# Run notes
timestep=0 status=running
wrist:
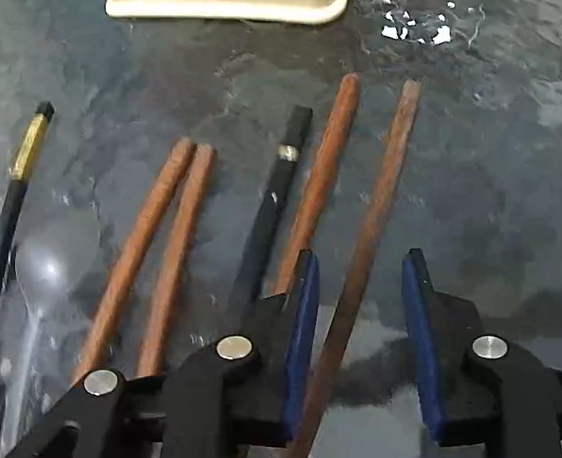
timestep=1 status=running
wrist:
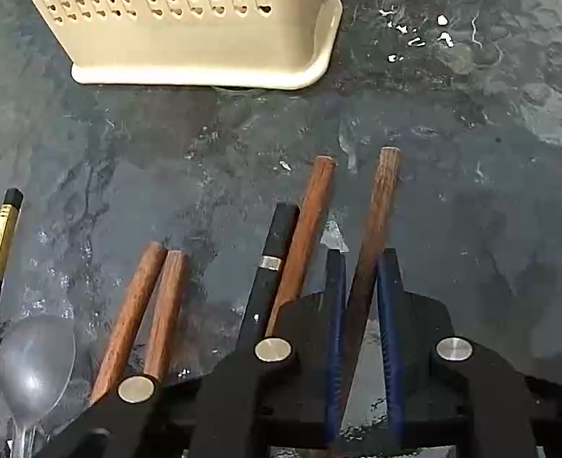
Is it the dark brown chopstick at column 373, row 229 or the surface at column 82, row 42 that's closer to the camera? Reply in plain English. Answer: The dark brown chopstick at column 373, row 229 is closer to the camera.
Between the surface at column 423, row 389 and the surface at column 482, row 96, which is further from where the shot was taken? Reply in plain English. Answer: The surface at column 482, row 96, by depth.
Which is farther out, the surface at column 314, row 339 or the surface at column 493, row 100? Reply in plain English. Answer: The more distant is the surface at column 493, row 100.
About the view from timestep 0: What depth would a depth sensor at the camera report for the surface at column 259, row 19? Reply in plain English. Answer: Maybe 190 mm.
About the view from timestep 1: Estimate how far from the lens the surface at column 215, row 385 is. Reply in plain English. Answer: The depth is 75 mm.
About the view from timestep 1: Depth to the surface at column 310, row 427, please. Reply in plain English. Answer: Depth: 70 mm.
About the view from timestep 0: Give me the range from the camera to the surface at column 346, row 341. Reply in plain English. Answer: Maybe 127 mm.
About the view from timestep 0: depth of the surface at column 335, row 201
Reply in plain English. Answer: It's roughly 147 mm from the lens.
